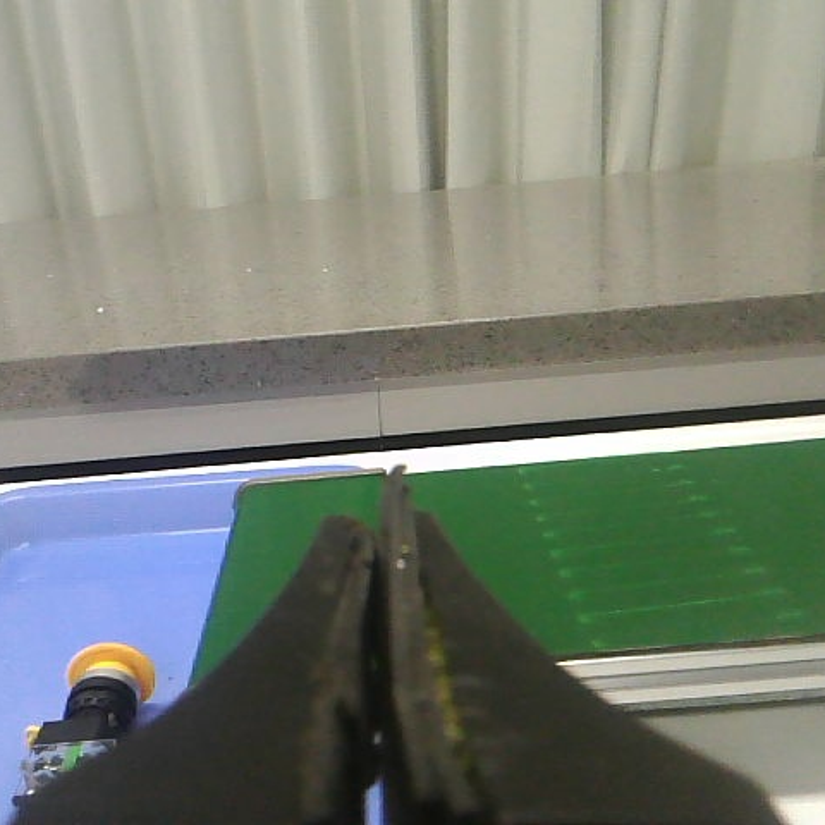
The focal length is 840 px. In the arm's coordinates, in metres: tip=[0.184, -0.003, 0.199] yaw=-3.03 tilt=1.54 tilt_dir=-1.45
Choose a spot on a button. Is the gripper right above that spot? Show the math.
Button: pixel (102, 696)
Going straight down, the gripper lands: below the image
Gap right in the image ≈ -0.115 m
Gap up in the image ≈ 0.171 m
Image right, in the arm's axes = (cos(yaw), sin(yaw)) = (cos(-3.03), sin(-3.03)) = (-0.994, -0.111)
Image up, in the arm's axes = (-sin(yaw), cos(yaw)) = (0.111, -0.994)
Move = gap right × image right + gap up × image up = -0.115 × (-0.994, -0.111) + 0.171 × (0.111, -0.994) = (0.133, -0.157) m
New position = tip + move = (0.184, -0.003) + (0.133, -0.157) = (0.317, -0.160) m
Distance to move = √(0.133² + (-0.157)²) = 0.206 m
Lined up (within 0.02 m)? 0.206 ≥ 0.02, so no
